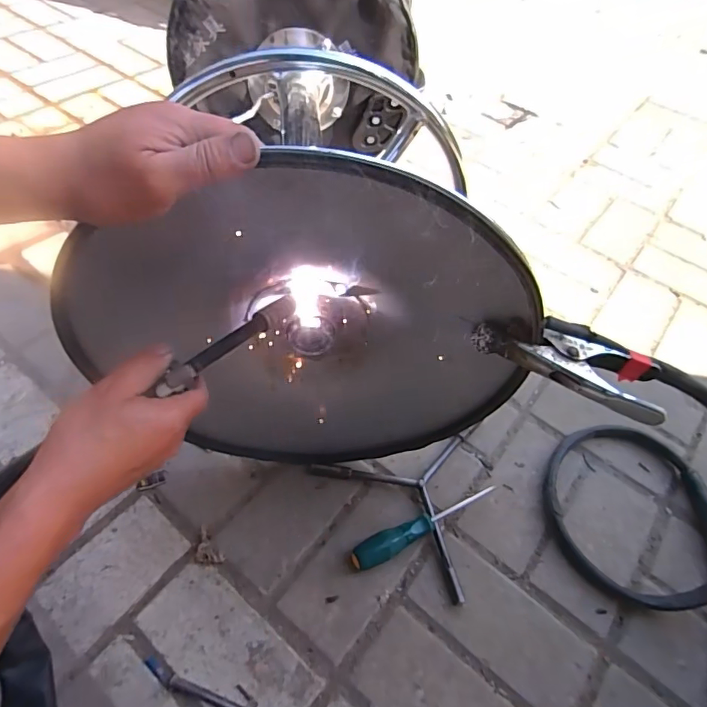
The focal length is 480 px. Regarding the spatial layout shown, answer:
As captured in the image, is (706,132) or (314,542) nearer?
(314,542)

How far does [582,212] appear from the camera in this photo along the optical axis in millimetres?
927

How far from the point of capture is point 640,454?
61.8 cm

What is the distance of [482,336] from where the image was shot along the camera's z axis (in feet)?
1.339

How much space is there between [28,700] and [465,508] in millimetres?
450

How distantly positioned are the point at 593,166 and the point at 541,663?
96.5cm

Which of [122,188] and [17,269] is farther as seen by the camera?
[17,269]

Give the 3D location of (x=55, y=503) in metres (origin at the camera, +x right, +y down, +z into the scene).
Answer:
(-0.172, 0.087, 0.276)

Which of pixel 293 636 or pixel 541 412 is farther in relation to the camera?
pixel 541 412

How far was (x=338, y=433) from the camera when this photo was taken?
23.13 inches

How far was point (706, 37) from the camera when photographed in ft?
4.916

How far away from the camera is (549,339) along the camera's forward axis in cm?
41.1

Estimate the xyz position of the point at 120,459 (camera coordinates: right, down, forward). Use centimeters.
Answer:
(-14.8, 6.7, 30.3)

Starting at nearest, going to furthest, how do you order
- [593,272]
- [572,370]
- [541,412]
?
[572,370] < [541,412] < [593,272]

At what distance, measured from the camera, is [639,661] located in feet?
1.585

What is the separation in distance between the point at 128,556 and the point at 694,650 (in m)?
0.599

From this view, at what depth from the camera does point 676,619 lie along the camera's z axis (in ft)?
1.657

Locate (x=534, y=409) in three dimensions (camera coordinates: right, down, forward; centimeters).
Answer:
(25.2, 7.7, 66.3)

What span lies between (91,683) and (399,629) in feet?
0.978

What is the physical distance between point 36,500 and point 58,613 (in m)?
0.300

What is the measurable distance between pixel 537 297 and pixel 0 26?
1.594 meters

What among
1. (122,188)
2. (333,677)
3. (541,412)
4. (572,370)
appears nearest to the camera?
(122,188)

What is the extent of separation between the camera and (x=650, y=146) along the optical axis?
1.078 metres
